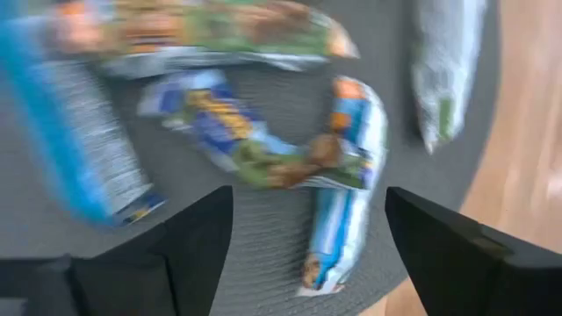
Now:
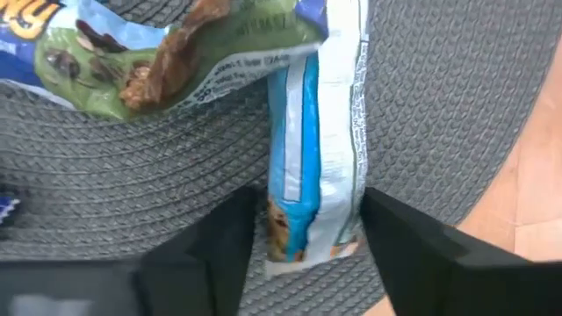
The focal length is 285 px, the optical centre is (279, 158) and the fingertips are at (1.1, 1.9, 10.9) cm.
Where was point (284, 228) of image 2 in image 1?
[317, 268]
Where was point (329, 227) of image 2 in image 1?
[338, 273]
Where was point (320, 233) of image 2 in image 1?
[333, 275]
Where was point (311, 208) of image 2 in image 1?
[333, 259]
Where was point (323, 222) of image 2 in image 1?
[337, 269]
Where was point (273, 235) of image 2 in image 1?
[309, 271]
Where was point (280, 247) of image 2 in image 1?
[312, 279]
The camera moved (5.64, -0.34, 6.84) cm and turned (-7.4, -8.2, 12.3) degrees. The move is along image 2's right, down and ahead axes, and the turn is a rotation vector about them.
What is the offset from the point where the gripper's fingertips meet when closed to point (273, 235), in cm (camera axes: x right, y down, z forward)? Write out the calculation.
In image 1: (309, 271)
Lens distortion: small
Corrected for the turn = (309, 271) rotated by (7.4, 8.2, -12.3) degrees = (368, 220)
Shift in x = 368 − 273 = 95 px
Pixels from centre = 368 − 279 = 89 px
Depth = (focal length × move right − pixels from centre × move ahead) ÷ shift = (285 × 5.64 − 89 × 6.84) ÷ 95 = (1607.4 − 608.76) ÷ 95 = 998.64 ÷ 95 = 10.5 cm
Right of the camera = (x − centre x) × depth ÷ focal length = (273 − 279) × 10.5 ÷ 285 = -0.2 cm
Down from the camera = (y − centre y) × depth ÷ focal length = (235 − 158) × 10.5 ÷ 285 = 2.8 cm
Offset = (right, down, depth) − fingertips = (-0.2, 2.8, 10.5) − (1.1, 1.9, 10.9) = (-1.3, 0.9, -0.4) cm
Would closing now pinch that exact spot? yes
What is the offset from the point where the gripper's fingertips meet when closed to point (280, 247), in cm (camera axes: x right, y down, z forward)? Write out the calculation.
In image 1: (312, 279)
Lens distortion: small
Corrected for the turn = (312, 279) rotated by (7.4, 8.2, -12.3) degrees = (373, 227)
Shift in x = 373 − 280 = 93 px
Pixels from centre = 373 − 279 = 94 px
Depth = (focal length × move right − pixels from centre × move ahead) ÷ shift = (285 × 5.64 − 94 × 6.84) ÷ 93 = (1607.4 − 642.96) ÷ 93 = 964.44 ÷ 93 = 10.4 cm
Right of the camera = (x − centre x) × depth ÷ focal length = (280 − 279) × 10.4 ÷ 285 = 0.0 cm
Down from the camera = (y − centre y) × depth ÷ focal length = (247 − 158) × 10.4 ÷ 285 = 3.2 cm
Offset = (right, down, depth) − fingertips = (0.0, 3.2, 10.4) − (1.1, 1.9, 10.9) = (-1.1, 1.3, -0.5) cm
Would closing now pinch that exact spot? maybe
